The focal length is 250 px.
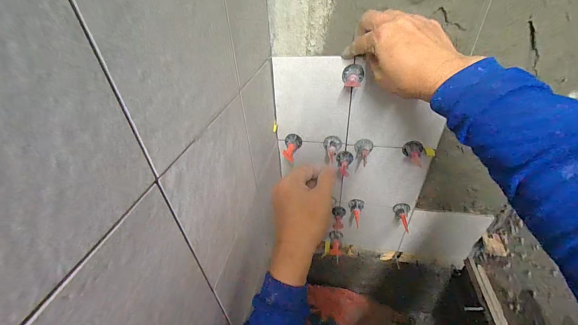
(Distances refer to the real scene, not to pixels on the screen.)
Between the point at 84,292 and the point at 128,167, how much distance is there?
0.204 feet

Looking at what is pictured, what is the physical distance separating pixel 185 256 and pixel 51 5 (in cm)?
17.1

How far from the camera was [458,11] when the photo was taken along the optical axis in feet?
1.034

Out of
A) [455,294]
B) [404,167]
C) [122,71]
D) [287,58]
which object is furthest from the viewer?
[455,294]

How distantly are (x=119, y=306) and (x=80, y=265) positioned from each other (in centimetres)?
4.0

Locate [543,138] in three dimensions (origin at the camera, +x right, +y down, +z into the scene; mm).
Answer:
(180, -17, 174)

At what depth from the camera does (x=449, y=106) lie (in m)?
0.226

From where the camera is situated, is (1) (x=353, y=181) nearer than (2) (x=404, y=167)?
No

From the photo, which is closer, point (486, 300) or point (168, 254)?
point (168, 254)

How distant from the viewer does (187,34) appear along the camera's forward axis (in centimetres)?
17.4

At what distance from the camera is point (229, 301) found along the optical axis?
0.978 ft

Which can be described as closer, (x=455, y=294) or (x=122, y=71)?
(x=122, y=71)

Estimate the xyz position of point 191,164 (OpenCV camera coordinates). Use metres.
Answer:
(-0.077, 0.001, 0.195)

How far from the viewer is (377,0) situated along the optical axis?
332 millimetres

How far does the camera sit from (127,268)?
0.456ft

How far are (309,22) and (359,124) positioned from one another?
17.9 cm

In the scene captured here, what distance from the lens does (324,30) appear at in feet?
1.207

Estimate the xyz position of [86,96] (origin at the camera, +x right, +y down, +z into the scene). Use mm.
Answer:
(-90, -29, 108)

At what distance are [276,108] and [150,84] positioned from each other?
0.987 feet

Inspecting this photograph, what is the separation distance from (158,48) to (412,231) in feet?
1.964

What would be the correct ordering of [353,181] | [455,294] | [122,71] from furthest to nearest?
1. [455,294]
2. [353,181]
3. [122,71]

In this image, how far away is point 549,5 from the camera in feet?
1.003

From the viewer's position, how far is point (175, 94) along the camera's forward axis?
0.168 meters
